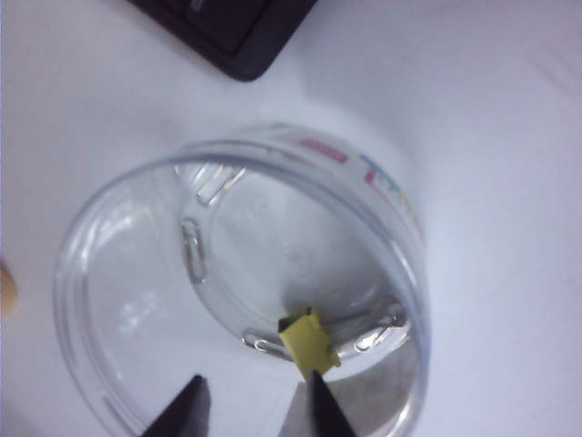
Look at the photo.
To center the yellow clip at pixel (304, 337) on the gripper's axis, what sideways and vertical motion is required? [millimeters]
The gripper should go 11 millimeters right and 36 millimeters down.
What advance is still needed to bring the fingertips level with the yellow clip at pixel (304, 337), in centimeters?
Roughly 5.1 centimeters.
